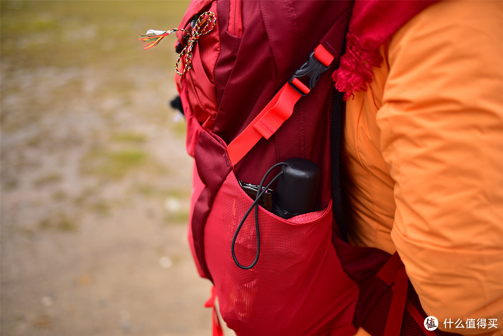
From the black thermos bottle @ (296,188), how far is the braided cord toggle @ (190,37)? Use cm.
~26.5 cm

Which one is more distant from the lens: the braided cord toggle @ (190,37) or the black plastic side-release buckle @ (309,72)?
the braided cord toggle

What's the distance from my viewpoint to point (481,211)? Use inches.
~20.3 in

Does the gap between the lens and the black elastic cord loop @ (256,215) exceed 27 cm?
yes

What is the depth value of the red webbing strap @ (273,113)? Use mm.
~612 mm

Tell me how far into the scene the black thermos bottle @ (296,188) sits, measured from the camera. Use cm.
~62.1 cm

